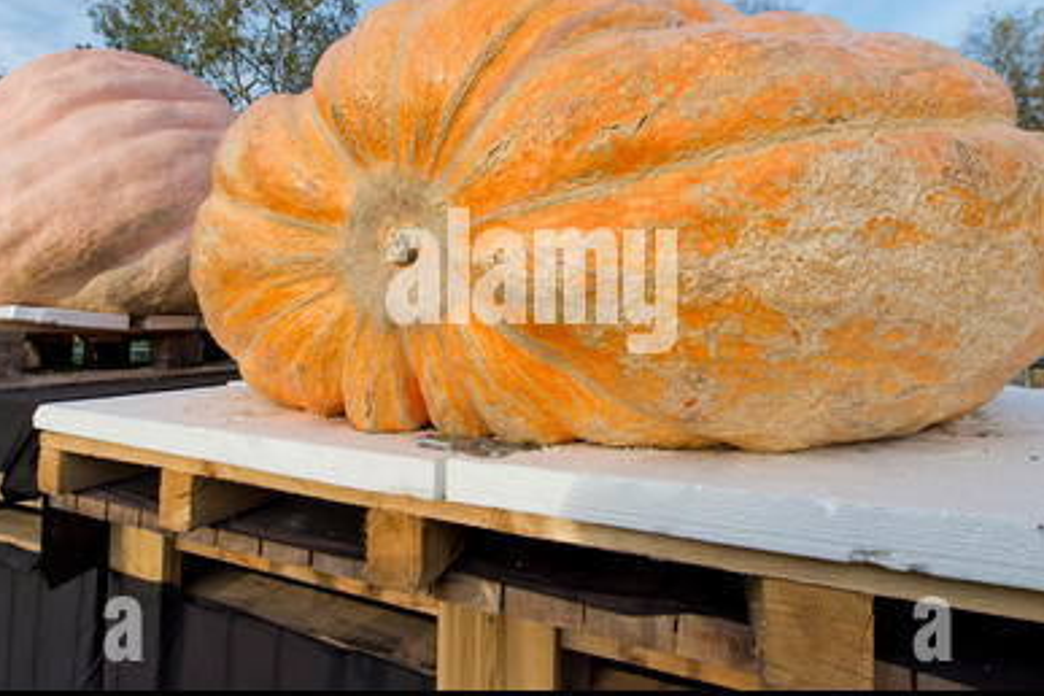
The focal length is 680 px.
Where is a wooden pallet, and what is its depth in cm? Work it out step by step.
Position in the image: (468, 602)
Edges: (39, 481), (929, 683)
Apparent span = sqrt((929 - 39)**2 + (683 - 481)**2) = 913 px
Physical span ~ 112.6 cm
Distance from the camera = focal length * physical span / apparent span = 680 * 112.6 / 913 = 83.9 cm
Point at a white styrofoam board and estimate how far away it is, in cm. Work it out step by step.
Position in the image: (252, 435)
Edges: (41, 408), (441, 468)
Apparent span = sqrt((441 - 41)**2 + (468 - 408)**2) = 404 px
Physical span ~ 54.7 cm
Distance from the camera = focal length * physical span / apparent span = 680 * 54.7 / 404 = 92.1 cm
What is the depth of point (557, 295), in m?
0.818
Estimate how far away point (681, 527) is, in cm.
70.2
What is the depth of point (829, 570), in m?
0.676
